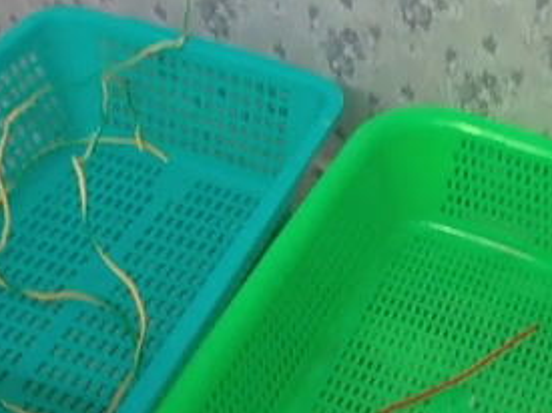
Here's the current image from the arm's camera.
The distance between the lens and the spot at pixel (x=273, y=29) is 663 mm.
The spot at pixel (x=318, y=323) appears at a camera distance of 536 mm.
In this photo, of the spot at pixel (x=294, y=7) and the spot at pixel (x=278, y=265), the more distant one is the spot at pixel (x=294, y=7).
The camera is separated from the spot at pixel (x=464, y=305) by 570 mm.
